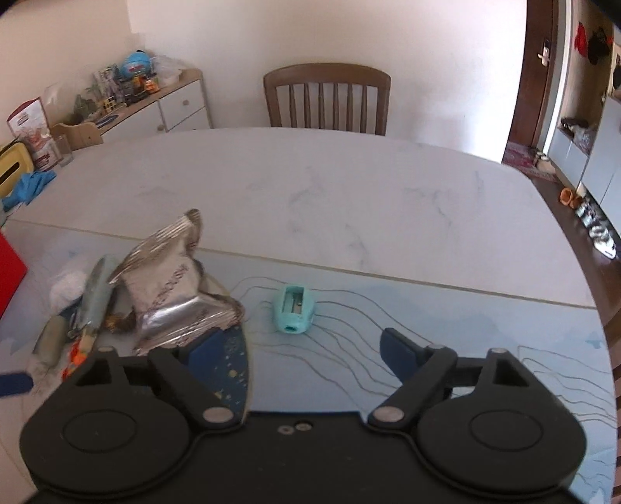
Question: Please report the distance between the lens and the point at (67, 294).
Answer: Around 20.8 cm.

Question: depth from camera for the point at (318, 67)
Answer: Depth: 83.0 cm.

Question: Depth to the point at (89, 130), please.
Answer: Roughly 57.9 cm from the viewpoint.

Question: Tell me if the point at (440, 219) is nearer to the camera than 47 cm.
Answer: Yes

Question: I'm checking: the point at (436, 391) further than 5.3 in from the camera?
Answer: No

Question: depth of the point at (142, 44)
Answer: It's 85.4 cm away.

